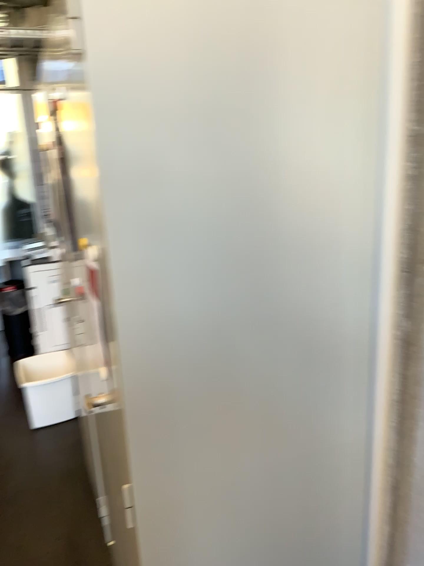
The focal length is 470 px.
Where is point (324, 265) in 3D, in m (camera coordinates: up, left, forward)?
(0.02, -0.21, 0.87)

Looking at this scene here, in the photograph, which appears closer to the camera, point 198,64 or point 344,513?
point 198,64

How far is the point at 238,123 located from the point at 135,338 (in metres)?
0.38

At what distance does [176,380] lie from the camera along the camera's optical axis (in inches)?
31.9

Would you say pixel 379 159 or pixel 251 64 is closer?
pixel 251 64

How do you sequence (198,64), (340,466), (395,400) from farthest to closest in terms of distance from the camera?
1. (340,466)
2. (395,400)
3. (198,64)

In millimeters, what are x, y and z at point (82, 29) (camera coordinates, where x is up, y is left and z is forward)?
(338, 177, 643)

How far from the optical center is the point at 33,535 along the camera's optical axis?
2033mm

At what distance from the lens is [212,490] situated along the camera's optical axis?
2.91 ft

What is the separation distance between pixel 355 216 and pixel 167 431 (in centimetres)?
51

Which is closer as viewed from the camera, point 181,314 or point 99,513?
point 181,314

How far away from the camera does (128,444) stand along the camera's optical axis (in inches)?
31.7

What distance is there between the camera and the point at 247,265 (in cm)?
80

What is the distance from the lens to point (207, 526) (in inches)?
35.6

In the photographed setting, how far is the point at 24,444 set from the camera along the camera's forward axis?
269 centimetres

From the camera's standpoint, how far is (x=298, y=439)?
93 centimetres

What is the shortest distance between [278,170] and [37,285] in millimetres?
2617

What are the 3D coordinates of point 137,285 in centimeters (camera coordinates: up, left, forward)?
(-1, 12, 75)

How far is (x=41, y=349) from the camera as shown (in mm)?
3182

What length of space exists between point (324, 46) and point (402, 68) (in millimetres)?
128

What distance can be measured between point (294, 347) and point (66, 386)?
235cm

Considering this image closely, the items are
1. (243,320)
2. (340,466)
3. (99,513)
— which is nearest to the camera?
(243,320)

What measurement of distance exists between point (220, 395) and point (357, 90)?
580 millimetres
